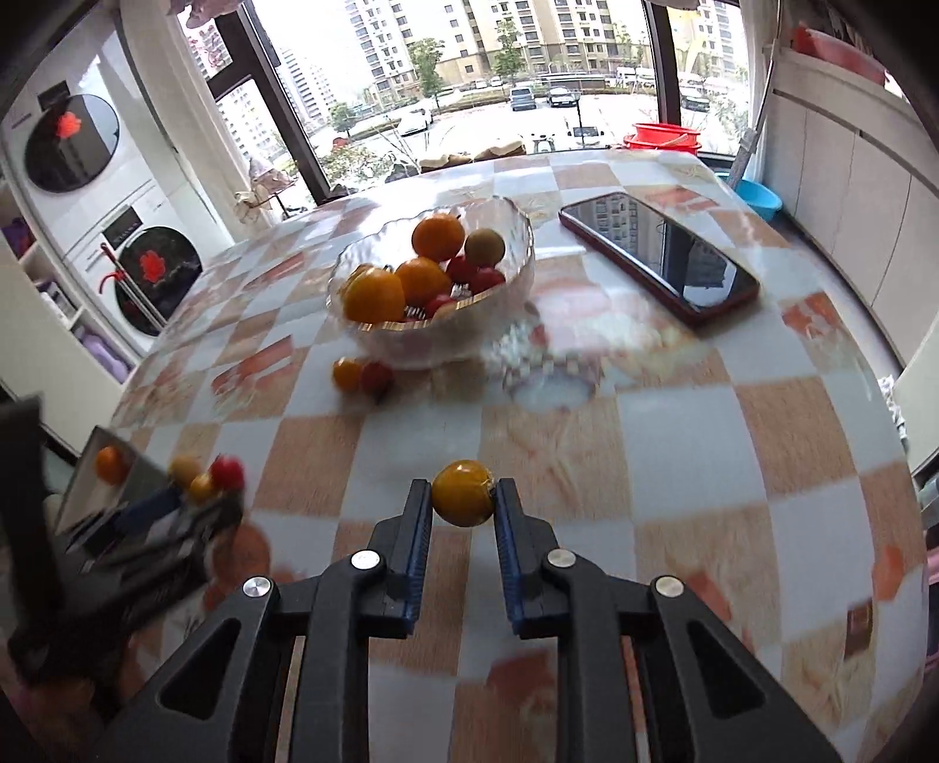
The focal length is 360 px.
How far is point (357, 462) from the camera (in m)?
0.177
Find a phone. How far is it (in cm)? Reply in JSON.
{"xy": [658, 256], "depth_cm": 19.9}
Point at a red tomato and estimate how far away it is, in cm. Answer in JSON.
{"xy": [378, 375], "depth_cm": 19.1}
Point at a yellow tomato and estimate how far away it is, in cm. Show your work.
Location: (462, 493)
Edge pixels: (462, 459), (462, 527)
Size in pixels = 527 − 459 = 68 px
True size ≈ 2.2 cm
Distance from the camera = focal length × true size / size in pixels = 360 × 2.2 / 68 = 11.6 cm
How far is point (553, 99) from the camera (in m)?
2.252
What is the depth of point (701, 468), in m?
0.128
